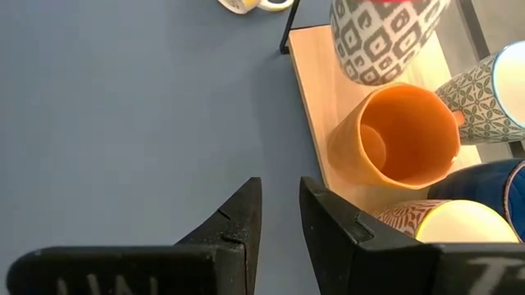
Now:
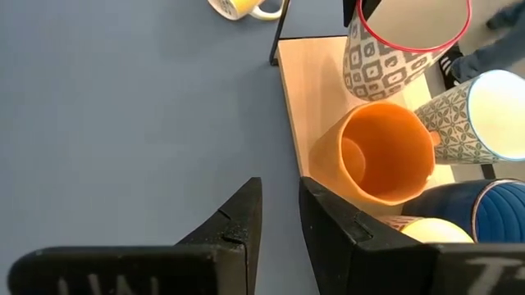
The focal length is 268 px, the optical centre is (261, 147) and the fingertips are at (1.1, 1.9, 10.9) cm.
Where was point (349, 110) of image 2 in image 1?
[365, 95]
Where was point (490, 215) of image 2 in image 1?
[524, 195]
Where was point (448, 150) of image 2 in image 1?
[473, 129]
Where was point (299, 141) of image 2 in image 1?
[316, 131]
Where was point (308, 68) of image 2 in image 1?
[321, 56]
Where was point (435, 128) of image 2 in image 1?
[458, 107]
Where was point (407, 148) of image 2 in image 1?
[429, 131]
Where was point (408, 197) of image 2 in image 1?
[433, 180]
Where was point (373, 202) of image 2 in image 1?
[397, 187]
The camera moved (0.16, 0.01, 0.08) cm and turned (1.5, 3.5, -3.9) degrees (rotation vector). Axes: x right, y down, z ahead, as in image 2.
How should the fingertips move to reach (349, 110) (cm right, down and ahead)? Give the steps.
In image 1: (365, 95)
Lens distortion: small
Corrected for the turn = (365, 95) rotated by (-1.5, -3.5, 3.9) degrees = (349, 110)
Disparity in x = 349 - 349 = 0 px, too small to triangulate
Depth ≈ 32.6 cm
Right of the camera = (x - centre x) · depth / focal length = (349 - 261) · 32.6 / 268 = 10.7 cm
Down from the camera = (y - centre y) · depth / focal length = (110 - 147) · 32.6 / 268 = -4.5 cm
From the fingertips = (right, down, depth) - fingertips = (10.7, -4.5, 32.6) - (1.1, 1.9, 10.9) = (9.6, -6.4, 21.7) cm
Between the fingers? no
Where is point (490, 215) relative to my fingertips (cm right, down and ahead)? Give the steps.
In image 1: (524, 195)
Lens distortion: small
Corrected for the turn = (524, 195) rotated by (-1.5, -3.5, 3.9) degrees = (491, 216)
Disparity in x = 491 - 490 = 1 px, too small to triangulate
Depth ≈ 25.3 cm
Right of the camera ≈ 22.0 cm
Down from the camera ≈ 6.6 cm
From the fingertips = (right, down, depth) - fingertips = (22.0, 6.6, 25.3) - (1.1, 1.9, 10.9) = (20.9, 4.7, 14.4) cm
Between the fingers? no
